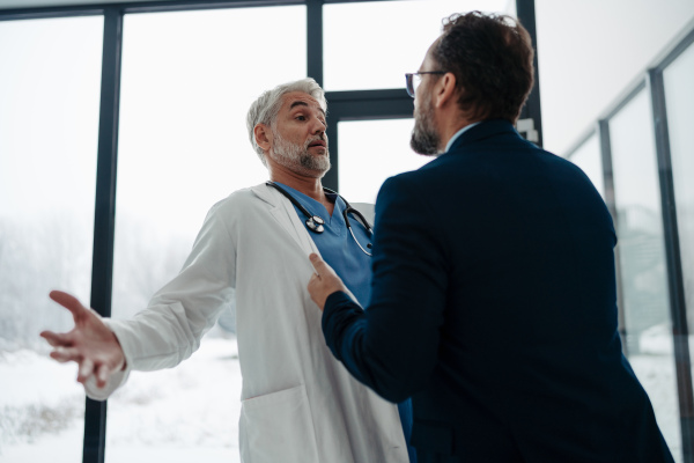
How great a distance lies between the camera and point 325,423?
1.24 m

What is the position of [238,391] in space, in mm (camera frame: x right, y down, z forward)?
(-511, 757, 2479)

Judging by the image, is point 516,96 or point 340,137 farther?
point 340,137

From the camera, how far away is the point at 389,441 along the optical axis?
1.27m

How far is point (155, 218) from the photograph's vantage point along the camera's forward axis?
2.62 meters

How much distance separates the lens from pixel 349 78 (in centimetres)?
259

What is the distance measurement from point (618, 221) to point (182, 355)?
6.90 ft

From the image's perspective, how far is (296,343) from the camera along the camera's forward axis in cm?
126

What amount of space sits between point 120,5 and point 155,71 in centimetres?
40

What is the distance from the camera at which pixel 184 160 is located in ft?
8.66

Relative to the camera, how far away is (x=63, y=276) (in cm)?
262

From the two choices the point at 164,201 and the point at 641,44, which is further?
the point at 164,201

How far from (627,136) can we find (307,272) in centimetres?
185

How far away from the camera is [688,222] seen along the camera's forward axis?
2018 millimetres

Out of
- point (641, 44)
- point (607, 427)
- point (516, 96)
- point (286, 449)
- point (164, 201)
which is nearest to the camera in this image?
point (607, 427)

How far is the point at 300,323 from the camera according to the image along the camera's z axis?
1.28 meters

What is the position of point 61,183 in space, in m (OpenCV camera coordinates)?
(-1.46, -0.25, 2.69)

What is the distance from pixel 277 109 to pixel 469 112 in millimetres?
928

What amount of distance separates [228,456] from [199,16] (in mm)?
2214

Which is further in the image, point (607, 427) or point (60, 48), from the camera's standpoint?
point (60, 48)

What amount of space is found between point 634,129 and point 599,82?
0.30 meters

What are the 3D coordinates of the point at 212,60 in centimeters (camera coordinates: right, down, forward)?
(-70, -89, 272)

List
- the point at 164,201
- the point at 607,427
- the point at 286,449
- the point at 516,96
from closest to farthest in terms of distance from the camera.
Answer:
the point at 607,427, the point at 516,96, the point at 286,449, the point at 164,201
